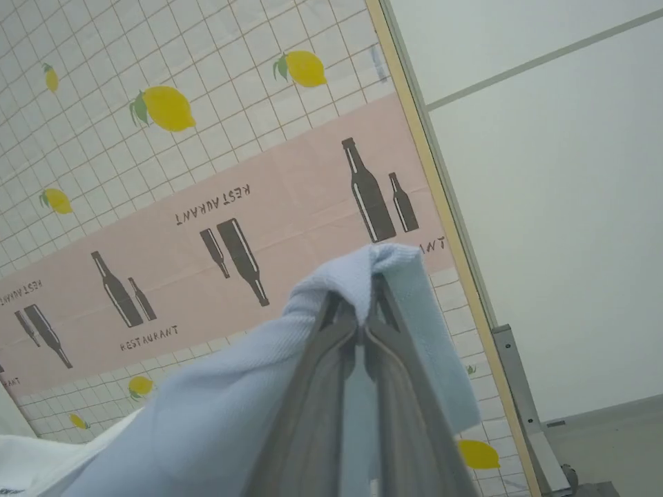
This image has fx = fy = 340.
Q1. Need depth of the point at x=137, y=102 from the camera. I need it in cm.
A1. 62.8 cm

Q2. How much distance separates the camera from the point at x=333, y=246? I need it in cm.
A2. 62.1 cm

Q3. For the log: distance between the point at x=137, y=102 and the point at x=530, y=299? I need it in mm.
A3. 890 mm

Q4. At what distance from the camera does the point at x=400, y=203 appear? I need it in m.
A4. 0.573 m

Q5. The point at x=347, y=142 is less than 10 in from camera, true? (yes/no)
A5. no

